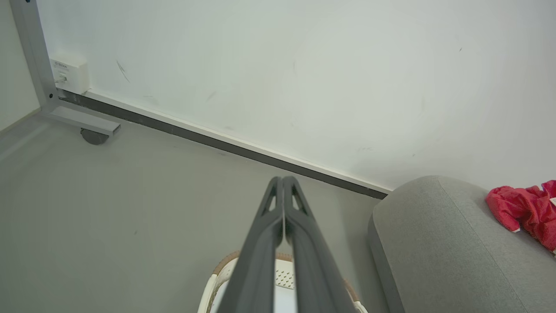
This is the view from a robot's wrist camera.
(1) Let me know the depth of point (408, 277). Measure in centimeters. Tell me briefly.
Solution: Close to 49.8 centimetres.
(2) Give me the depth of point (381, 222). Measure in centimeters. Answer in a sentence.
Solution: It's roughly 63.3 centimetres from the lens.
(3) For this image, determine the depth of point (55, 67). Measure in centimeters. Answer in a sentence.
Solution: It's about 55.1 centimetres away.
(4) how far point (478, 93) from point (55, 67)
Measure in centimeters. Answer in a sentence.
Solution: My estimate is 124.6 centimetres.
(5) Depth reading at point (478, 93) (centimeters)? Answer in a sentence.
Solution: It's 63.1 centimetres away.
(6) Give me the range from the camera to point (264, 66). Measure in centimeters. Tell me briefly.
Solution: Somewhere near 60.1 centimetres.
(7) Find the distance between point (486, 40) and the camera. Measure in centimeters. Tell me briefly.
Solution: Somewhere near 53.7 centimetres.
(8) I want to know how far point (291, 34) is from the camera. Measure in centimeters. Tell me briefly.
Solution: Looks like 54.8 centimetres.
